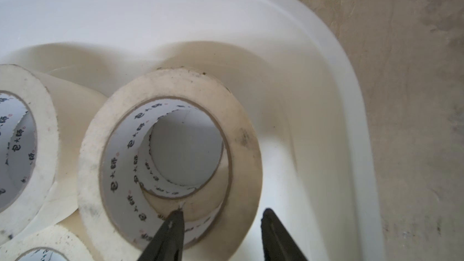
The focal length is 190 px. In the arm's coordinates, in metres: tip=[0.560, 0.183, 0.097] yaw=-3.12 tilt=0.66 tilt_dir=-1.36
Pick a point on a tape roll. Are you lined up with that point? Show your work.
Tape roll: at (9, 178)
Going straight down, the gripper lands at: (222, 218)
Error right in the picture ≈ -0.193 m
Error up in the picture ≈ 0.008 m
Picture right, in the arm's axes = (cos(yaw), sin(yaw)) = (cos(-3.12), sin(-3.12)) = (-1.000, -0.022)
Picture up, in the arm's axes = (-sin(yaw), cos(yaw)) = (0.022, -1.000)
Move = error right × picture right + error up × picture up = -0.193 × (-1.000, -0.022) + 0.008 × (0.022, -1.000) = (0.193, -0.004) m
Goal = tip + move = (0.560, 0.183) + (0.193, -0.004) = (0.753, 0.179) m
Distance to move = √(0.193² + (-0.004)²) = 0.193 m
Lined up (within 0.02 m)? 0.193 ≥ 0.02, so no
